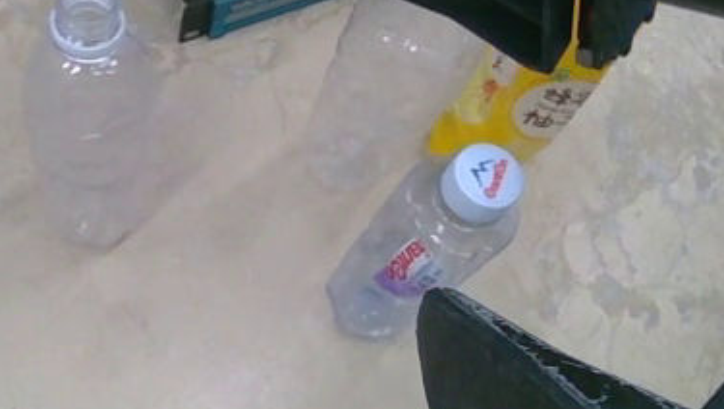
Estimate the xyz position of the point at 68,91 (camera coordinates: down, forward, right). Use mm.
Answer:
(-49, 346, -128)

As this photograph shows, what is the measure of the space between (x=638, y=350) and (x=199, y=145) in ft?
1.02

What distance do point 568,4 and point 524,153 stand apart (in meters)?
0.22

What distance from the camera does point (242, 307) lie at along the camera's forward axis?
1.666ft

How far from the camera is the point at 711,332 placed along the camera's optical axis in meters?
0.59

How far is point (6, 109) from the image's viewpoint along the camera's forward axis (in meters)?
0.52

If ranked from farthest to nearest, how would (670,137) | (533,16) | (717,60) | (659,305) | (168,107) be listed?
(717,60), (670,137), (659,305), (168,107), (533,16)

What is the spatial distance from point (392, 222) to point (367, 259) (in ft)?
0.14

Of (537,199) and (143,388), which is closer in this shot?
(143,388)

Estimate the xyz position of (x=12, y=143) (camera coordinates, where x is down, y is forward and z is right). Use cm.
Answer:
(-3.9, 50.6, -22.5)

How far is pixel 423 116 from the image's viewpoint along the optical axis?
0.46 m

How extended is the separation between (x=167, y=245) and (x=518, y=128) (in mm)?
222

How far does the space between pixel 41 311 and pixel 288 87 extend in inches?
8.96

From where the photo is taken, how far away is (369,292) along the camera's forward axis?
1.518ft

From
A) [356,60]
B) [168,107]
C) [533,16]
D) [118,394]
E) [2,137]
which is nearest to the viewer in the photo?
[533,16]

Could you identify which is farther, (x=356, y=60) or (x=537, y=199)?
(x=537, y=199)

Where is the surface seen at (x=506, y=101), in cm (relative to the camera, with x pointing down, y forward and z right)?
(-6.0, 50.0, 8.0)

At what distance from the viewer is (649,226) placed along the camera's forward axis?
2.019 feet

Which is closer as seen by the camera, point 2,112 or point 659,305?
point 2,112

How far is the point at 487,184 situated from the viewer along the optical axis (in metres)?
0.38

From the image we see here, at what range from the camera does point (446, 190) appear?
0.38 metres

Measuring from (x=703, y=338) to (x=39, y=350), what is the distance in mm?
423

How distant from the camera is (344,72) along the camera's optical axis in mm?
443
